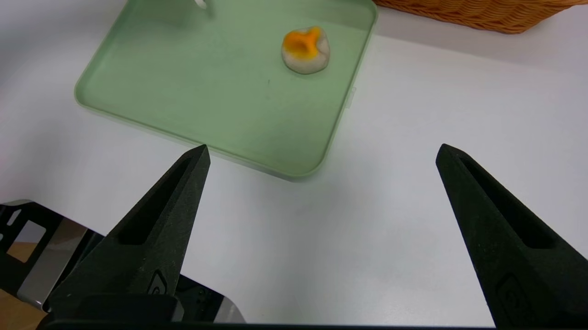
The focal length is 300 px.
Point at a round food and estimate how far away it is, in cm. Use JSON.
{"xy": [305, 45], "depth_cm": 35.0}
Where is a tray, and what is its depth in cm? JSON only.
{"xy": [186, 74], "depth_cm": 41.6}
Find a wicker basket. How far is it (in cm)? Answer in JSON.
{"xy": [509, 16], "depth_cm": 33.4}
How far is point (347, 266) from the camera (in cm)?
31.1
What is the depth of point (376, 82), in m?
0.371
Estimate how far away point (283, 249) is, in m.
0.326
